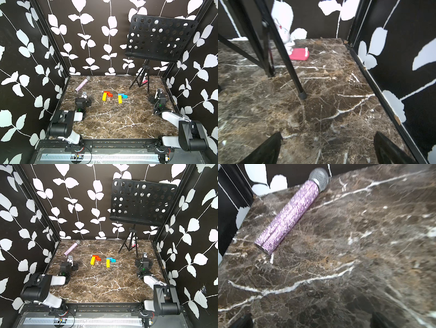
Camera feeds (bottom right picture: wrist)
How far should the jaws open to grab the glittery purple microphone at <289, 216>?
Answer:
Something like 3.8 centimetres.
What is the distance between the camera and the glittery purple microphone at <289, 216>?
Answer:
24.4 centimetres from the camera.
